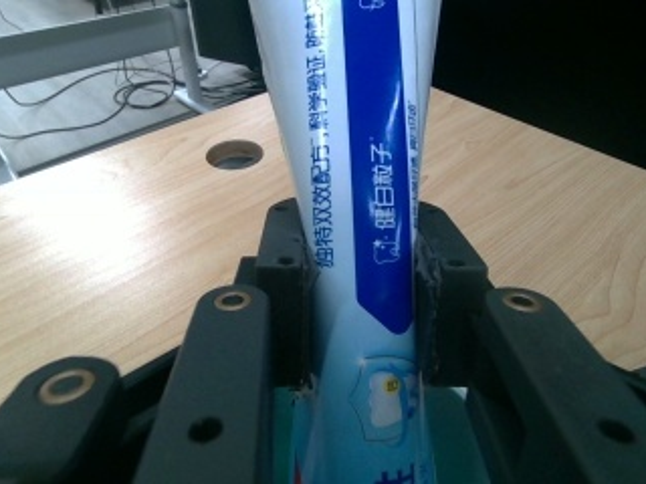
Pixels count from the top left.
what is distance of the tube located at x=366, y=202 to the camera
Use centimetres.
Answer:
~8.6 centimetres
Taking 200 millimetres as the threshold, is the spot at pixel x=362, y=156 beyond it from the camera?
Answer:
no
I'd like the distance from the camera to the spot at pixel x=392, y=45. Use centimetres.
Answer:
~8.3 centimetres
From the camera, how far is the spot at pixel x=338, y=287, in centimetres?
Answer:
~8.7 centimetres
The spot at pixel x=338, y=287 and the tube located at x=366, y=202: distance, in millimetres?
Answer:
~18 millimetres
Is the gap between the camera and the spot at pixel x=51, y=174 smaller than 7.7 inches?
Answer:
no
